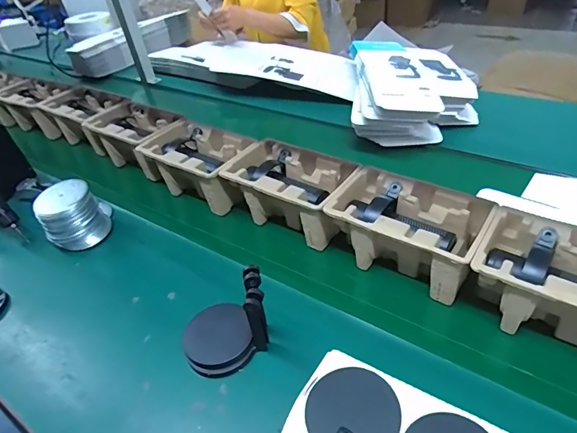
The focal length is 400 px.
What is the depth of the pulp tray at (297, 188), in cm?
74.6
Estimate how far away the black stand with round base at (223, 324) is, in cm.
53.3
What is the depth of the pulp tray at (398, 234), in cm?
64.0
